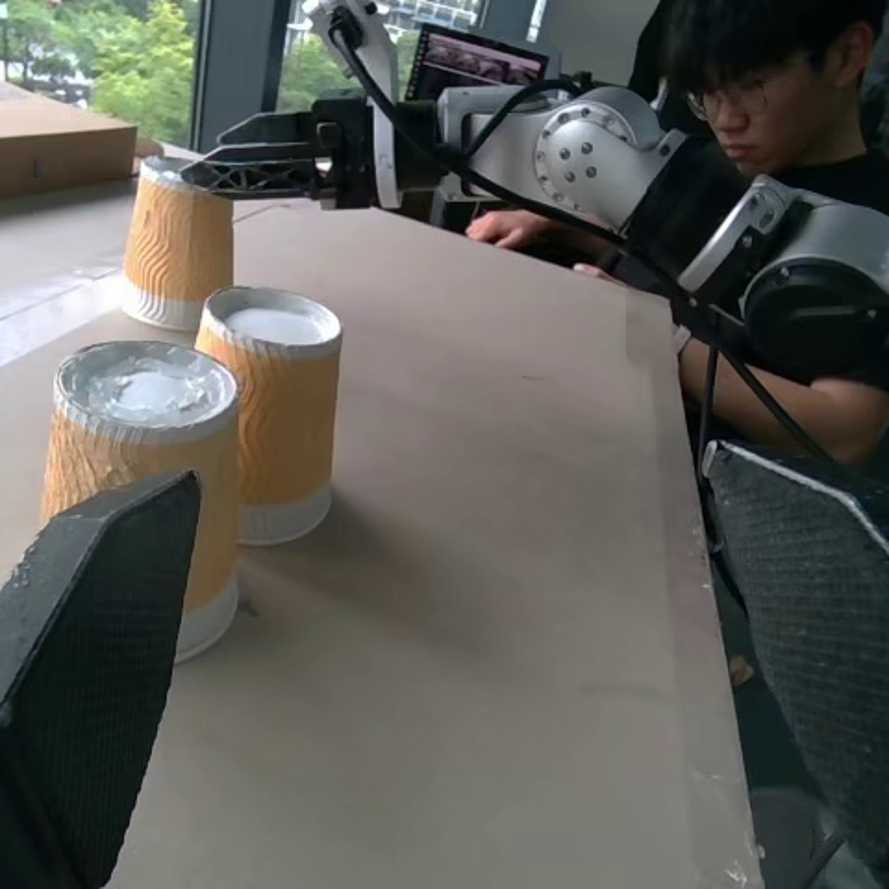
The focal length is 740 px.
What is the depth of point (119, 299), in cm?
43.8
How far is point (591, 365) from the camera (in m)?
0.529
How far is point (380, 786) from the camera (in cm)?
21.1
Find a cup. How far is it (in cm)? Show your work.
Location: (275, 338)
Endpoints: (255, 544), (272, 289)
Size in pixels = √((272 − 255)² + (544 − 289)²) = 256 px
True size ≈ 9.9 cm
Distance from the camera = focal length × true size / size in pixels = 740 × 9.9 / 256 = 28.6 cm
